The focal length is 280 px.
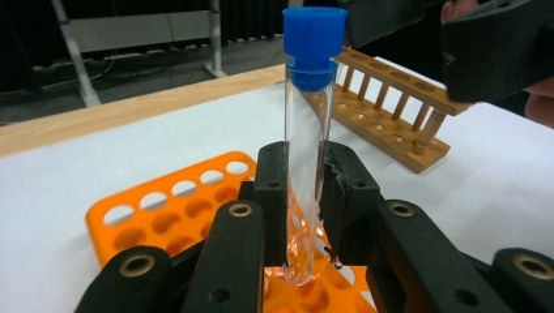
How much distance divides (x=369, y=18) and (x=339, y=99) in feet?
0.900

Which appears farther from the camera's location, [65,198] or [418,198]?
[418,198]

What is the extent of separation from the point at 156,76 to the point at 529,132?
5.984 feet

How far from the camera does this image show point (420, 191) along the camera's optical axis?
0.301 metres

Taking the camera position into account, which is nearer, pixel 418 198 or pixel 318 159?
pixel 318 159

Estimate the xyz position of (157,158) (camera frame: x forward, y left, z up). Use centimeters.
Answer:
(29.8, 12.6, -0.1)

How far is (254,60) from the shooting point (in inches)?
85.40

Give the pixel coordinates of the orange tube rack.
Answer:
(162, 201)

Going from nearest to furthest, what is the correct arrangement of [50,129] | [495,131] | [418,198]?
[418,198] → [50,129] → [495,131]

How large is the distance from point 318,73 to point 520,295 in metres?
0.058

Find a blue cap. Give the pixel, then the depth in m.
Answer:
(314, 37), 0.062 m

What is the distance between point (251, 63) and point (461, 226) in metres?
2.040

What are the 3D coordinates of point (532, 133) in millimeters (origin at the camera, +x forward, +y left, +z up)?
(423, -383, 35)

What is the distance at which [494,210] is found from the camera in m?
0.289

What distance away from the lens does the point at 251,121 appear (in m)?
0.370

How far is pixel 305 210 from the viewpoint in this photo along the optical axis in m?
0.085

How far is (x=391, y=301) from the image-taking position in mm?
66

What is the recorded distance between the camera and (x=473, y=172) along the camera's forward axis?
33.6 cm

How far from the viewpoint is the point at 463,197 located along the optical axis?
29.9 centimetres
